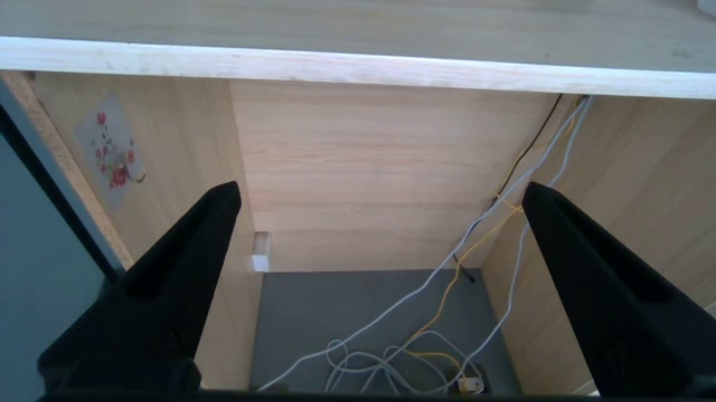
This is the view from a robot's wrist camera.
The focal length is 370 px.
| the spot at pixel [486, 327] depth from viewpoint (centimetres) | 111 |
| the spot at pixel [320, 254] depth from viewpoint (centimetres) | 109 |
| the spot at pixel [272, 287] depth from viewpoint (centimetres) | 112 |
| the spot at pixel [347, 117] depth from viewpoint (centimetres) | 77 |
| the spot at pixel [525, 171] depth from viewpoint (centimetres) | 92 |
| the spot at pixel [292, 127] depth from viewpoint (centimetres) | 76 |
